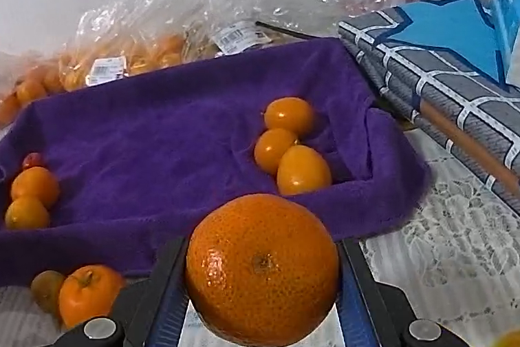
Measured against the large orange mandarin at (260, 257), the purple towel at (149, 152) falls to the left in the image.
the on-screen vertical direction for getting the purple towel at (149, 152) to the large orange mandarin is down
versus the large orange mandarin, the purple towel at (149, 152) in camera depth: farther
